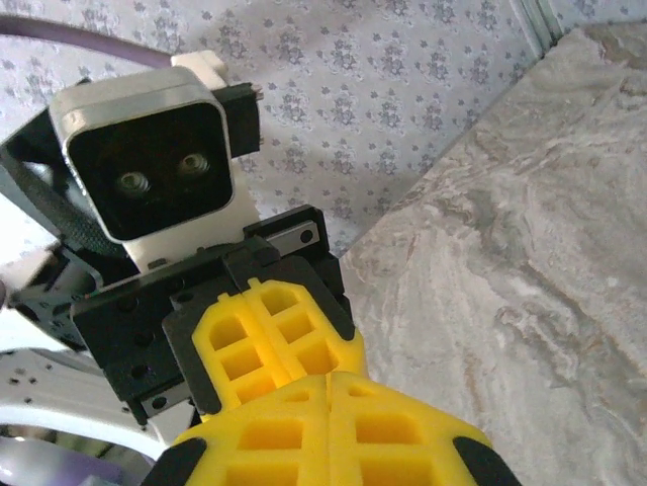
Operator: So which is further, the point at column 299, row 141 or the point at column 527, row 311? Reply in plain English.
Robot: Depth comparison of the point at column 299, row 141 and the point at column 527, row 311: the farther is the point at column 299, row 141.
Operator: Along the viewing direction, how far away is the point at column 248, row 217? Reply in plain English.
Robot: The distance between the lens and the point at column 248, row 217 is 0.168 meters.
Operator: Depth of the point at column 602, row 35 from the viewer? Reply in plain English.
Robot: The point at column 602, row 35 appears at a camera distance of 0.585 meters.
